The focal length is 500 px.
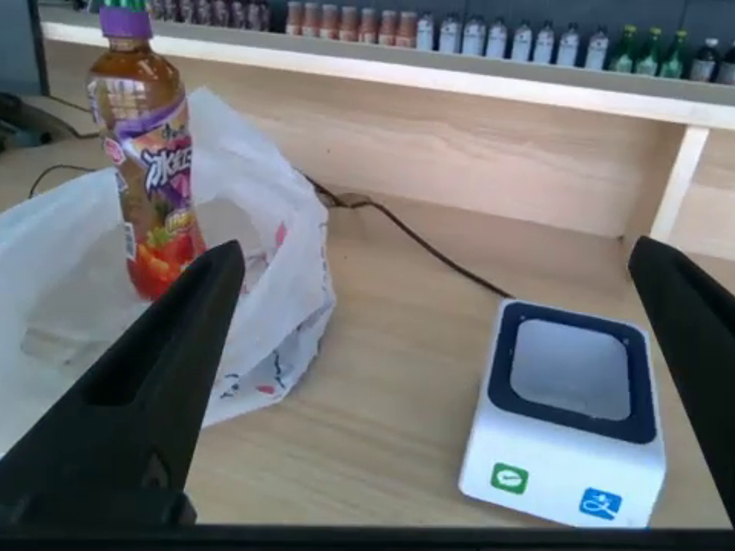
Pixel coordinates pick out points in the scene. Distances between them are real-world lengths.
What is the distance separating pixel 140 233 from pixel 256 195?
0.360 feet

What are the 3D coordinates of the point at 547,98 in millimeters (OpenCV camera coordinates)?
(160, -157, 431)

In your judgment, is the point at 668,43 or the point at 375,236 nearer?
the point at 375,236

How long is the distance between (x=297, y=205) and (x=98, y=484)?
34.5 centimetres

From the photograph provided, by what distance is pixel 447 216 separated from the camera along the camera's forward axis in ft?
1.80

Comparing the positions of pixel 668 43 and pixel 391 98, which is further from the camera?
pixel 668 43

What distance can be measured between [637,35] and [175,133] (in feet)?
5.68

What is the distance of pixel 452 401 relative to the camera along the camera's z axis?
30.8cm

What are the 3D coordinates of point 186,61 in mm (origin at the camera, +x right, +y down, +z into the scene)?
(-219, -260, 622)

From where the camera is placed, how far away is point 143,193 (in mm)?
334

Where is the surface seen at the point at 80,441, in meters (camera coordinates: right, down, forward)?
(-0.039, 0.023, 0.071)

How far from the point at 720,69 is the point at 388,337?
1.67m

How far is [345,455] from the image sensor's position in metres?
0.27

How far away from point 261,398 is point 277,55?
35.2 cm

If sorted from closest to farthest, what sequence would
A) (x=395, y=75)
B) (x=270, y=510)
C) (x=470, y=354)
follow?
(x=270, y=510) < (x=470, y=354) < (x=395, y=75)

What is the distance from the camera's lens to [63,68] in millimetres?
705

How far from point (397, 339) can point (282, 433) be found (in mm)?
111

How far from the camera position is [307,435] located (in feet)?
0.94

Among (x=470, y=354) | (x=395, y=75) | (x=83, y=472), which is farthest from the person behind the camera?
(x=395, y=75)

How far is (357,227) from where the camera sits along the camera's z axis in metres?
0.52

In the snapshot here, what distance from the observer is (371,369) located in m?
0.33

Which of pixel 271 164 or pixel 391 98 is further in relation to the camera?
pixel 391 98

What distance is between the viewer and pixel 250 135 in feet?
1.35
